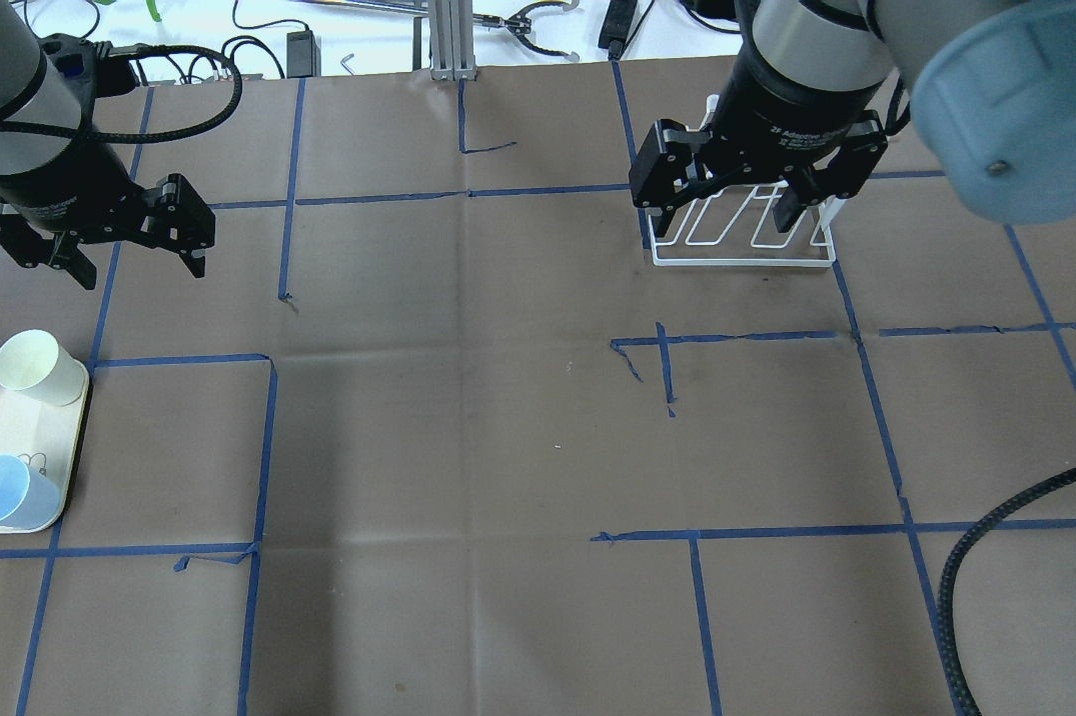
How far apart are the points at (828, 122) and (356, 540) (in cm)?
62.0
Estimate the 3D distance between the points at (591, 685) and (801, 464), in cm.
34.5
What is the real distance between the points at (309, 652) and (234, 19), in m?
1.11
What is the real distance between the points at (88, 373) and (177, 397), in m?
0.12
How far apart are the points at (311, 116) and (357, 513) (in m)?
0.60
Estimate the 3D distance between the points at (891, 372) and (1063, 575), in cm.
26.4
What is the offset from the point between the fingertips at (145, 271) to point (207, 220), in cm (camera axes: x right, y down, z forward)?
6.8, -3.4, -4.5
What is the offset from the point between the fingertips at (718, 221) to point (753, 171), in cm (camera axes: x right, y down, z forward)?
-1.2, -1.4, -8.9
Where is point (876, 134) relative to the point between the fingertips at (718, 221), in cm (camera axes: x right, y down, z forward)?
5.9, -3.4, -9.9
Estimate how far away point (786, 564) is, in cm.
75.8
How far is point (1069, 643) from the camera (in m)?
0.72
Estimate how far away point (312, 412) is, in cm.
86.1
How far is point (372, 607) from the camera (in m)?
0.76
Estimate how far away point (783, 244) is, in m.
0.91
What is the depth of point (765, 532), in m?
0.77
